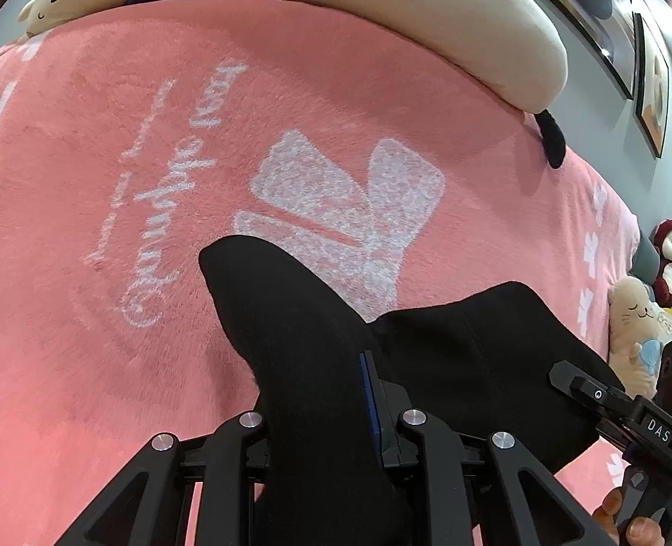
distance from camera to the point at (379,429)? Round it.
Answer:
8 cm.
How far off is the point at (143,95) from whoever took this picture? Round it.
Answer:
23 cm.
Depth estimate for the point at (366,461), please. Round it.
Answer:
7 cm.
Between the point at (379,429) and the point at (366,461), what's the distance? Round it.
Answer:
1 cm.
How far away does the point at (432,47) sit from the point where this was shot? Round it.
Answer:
33 cm.
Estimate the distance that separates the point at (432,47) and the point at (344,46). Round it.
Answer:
14 cm.
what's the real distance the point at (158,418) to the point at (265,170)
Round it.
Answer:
29 cm.
